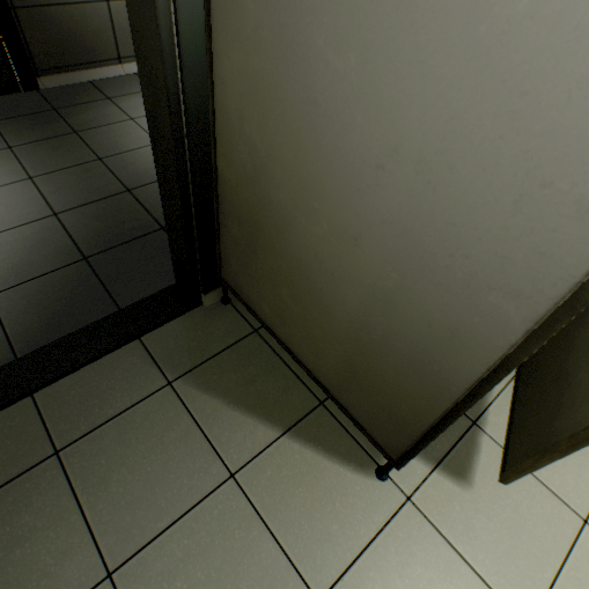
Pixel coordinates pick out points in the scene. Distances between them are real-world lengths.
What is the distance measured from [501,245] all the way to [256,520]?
49.9 inches

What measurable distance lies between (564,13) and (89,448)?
6.01ft

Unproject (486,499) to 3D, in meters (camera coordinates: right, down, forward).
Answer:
(0.77, 0.83, 1.55)

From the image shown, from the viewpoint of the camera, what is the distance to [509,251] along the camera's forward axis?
0.72 m

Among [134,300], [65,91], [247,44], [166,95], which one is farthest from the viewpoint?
[65,91]

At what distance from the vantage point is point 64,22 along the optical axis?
129 inches

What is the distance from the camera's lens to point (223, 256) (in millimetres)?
1745

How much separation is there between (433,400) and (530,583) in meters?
0.91

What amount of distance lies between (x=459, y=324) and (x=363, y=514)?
968 mm

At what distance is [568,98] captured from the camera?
557 millimetres

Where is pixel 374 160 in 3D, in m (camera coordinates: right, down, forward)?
(0.18, -0.31, 0.86)

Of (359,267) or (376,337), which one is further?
(376,337)

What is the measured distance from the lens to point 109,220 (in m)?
2.36

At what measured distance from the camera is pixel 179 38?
105cm

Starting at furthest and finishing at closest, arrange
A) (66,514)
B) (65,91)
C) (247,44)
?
(65,91)
(66,514)
(247,44)

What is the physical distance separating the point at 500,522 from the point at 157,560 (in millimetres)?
1297

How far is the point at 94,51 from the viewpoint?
141 inches

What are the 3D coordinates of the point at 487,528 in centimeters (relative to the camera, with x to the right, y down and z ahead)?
(74, 90, 148)

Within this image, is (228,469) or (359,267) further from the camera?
(228,469)

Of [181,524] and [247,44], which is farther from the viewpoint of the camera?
[181,524]

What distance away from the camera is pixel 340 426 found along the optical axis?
1668 mm

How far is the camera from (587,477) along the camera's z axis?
1.67m

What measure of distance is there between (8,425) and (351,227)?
62.7 inches
